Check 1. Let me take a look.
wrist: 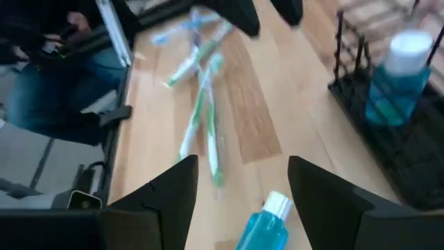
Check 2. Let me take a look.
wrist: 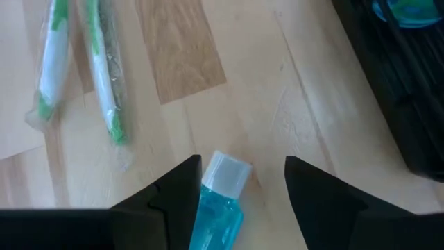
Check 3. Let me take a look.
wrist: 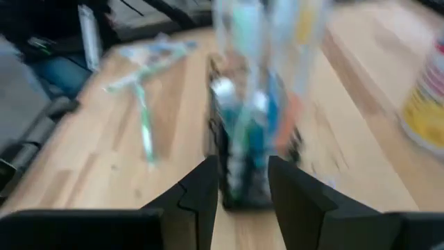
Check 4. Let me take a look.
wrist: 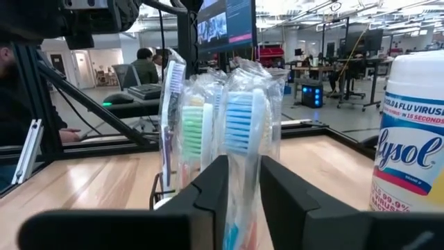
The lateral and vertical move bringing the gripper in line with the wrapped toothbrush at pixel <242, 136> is 0.001 metres left and 0.015 metres up.
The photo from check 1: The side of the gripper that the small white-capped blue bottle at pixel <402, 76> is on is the right.
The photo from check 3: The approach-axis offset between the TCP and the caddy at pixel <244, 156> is 0.076 metres.
